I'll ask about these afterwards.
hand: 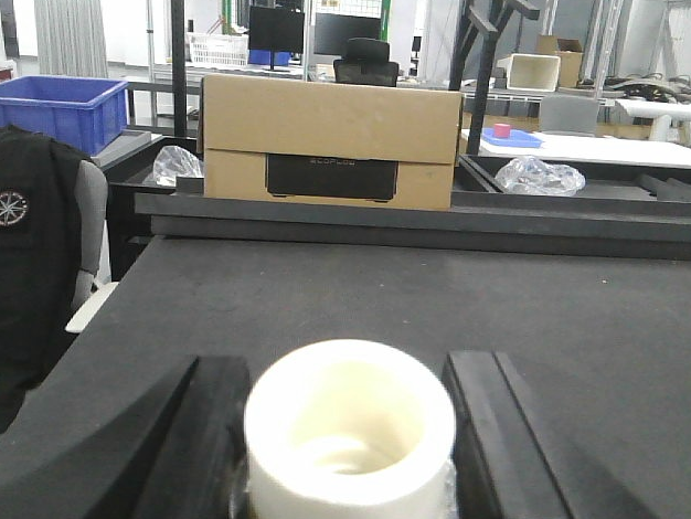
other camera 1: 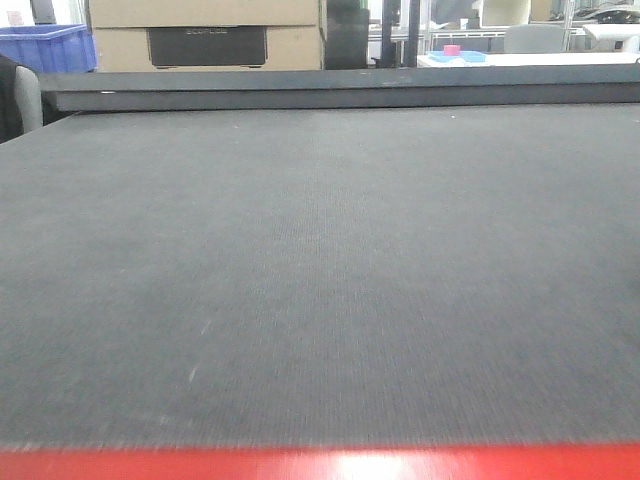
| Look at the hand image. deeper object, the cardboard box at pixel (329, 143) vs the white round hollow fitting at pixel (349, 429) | The cardboard box. |
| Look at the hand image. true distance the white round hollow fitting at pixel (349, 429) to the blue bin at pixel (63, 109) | 149.1cm. |
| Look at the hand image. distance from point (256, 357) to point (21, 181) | 66.6cm. |
